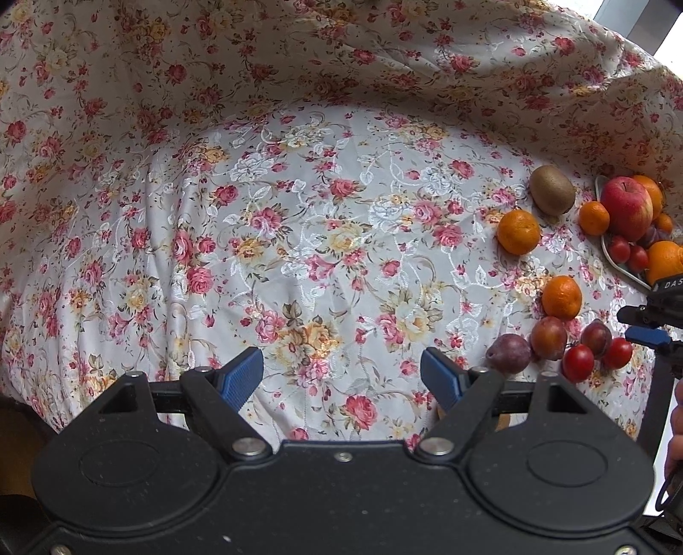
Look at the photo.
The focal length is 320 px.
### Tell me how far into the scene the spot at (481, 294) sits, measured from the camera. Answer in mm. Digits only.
267

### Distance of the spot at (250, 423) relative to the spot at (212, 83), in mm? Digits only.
376

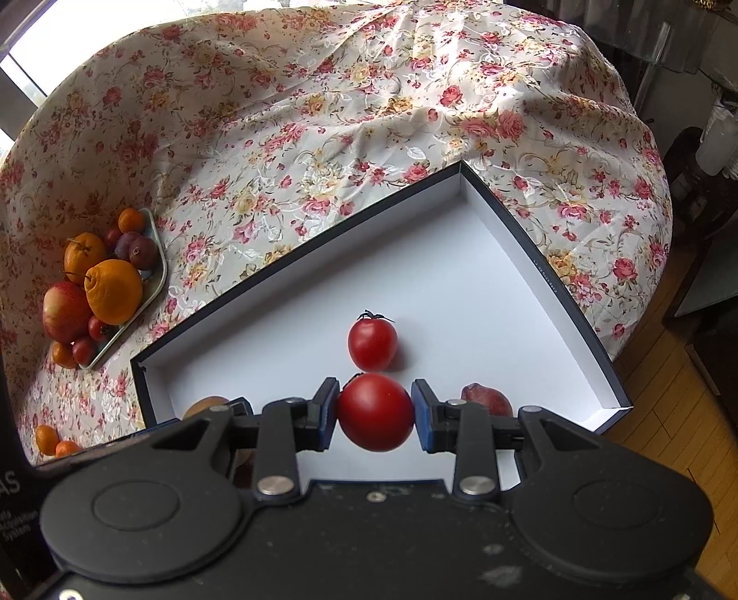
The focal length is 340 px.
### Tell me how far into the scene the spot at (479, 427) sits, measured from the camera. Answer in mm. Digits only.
79

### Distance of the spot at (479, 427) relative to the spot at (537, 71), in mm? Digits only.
312

